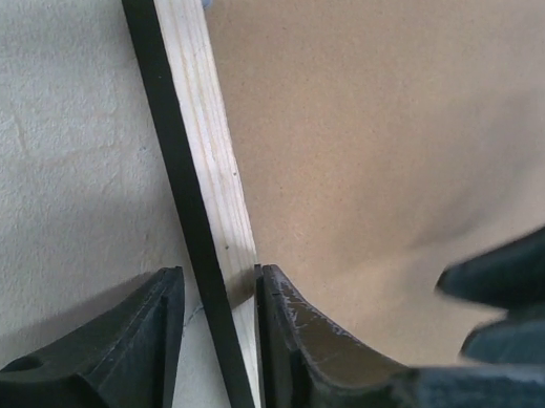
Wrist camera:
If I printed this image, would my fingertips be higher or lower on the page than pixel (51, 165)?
lower
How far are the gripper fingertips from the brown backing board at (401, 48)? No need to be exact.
around 0.14 meters
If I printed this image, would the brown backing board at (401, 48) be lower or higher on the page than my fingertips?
higher
